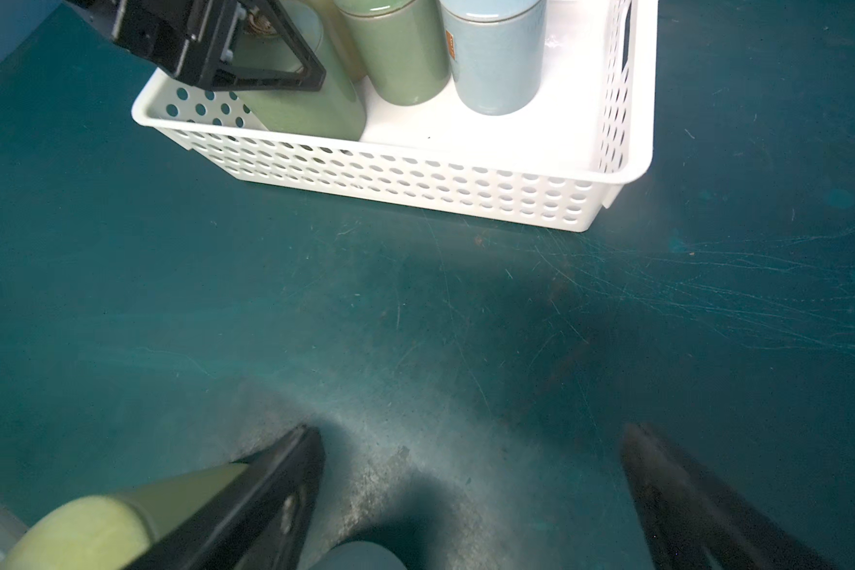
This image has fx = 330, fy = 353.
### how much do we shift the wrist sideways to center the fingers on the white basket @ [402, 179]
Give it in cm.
4.7 to the left

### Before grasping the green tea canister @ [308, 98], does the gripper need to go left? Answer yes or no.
Yes.

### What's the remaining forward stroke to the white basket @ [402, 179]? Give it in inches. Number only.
6.8

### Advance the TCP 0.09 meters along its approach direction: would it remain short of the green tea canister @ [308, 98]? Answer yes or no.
Yes.

